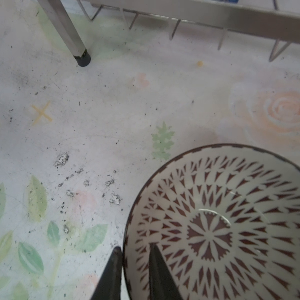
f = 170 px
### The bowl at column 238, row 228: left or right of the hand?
right

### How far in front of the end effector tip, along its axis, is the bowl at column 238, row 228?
0.028 m

